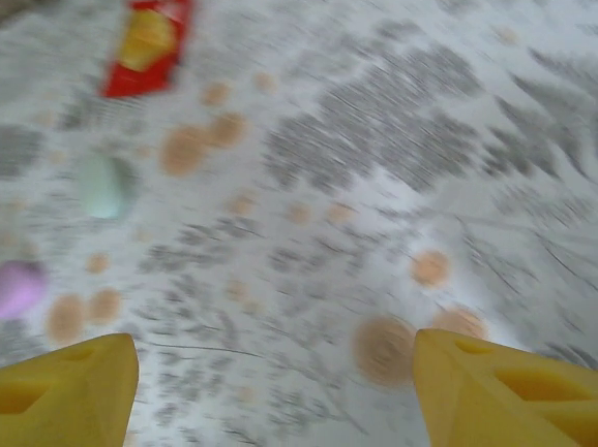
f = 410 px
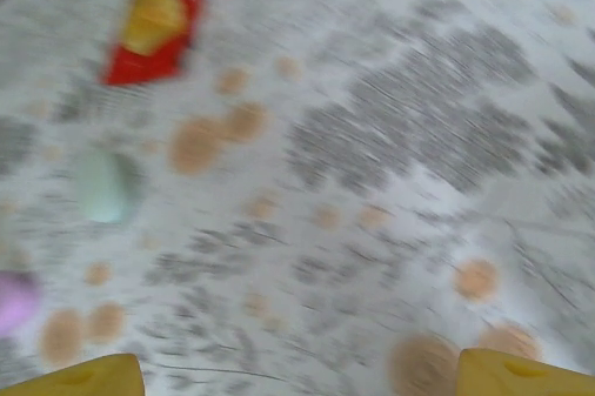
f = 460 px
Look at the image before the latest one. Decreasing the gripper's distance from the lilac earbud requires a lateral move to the left.
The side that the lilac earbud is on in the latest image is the left.
